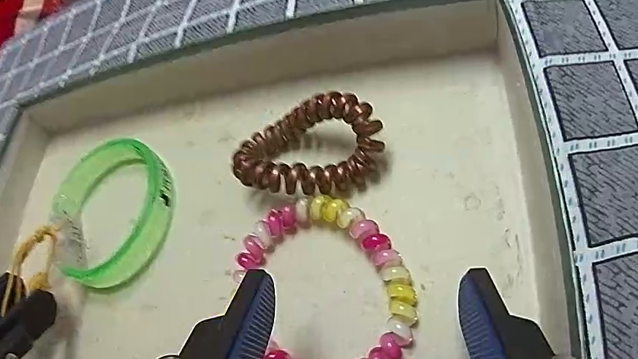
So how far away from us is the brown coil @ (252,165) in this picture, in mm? 174 mm.
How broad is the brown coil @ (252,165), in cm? 5.2 cm.
